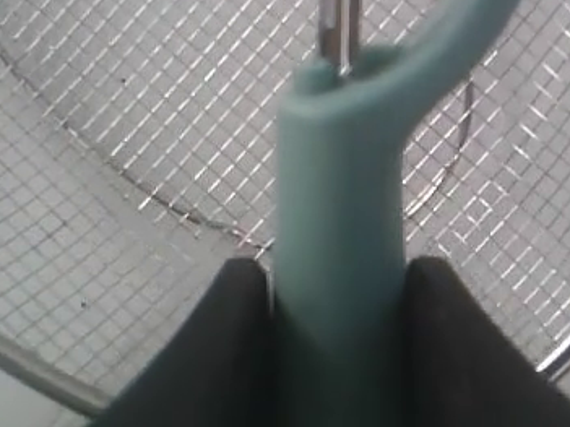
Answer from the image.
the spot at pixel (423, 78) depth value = 10.6 cm
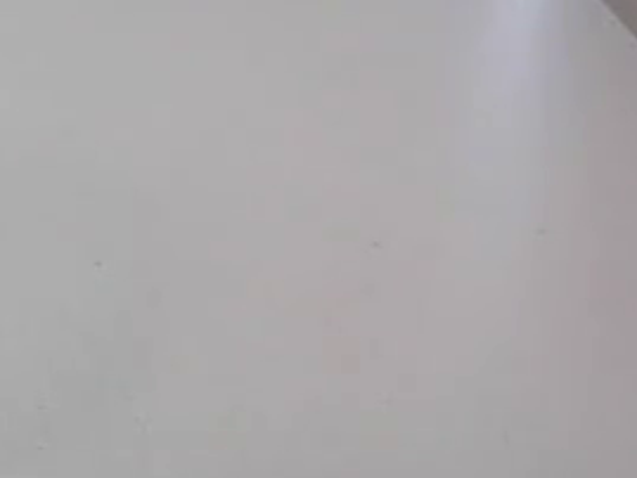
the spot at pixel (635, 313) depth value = 41.2 cm
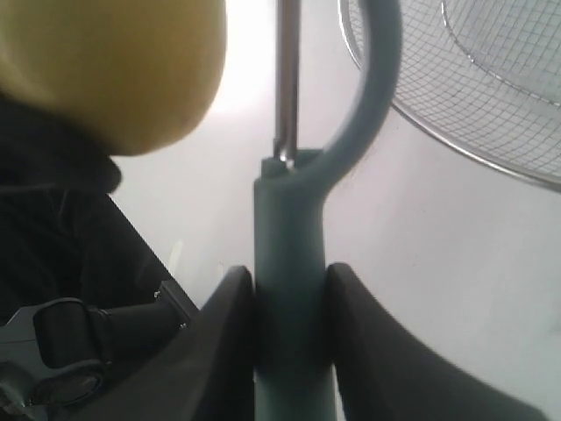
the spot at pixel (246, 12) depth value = 49.0 cm
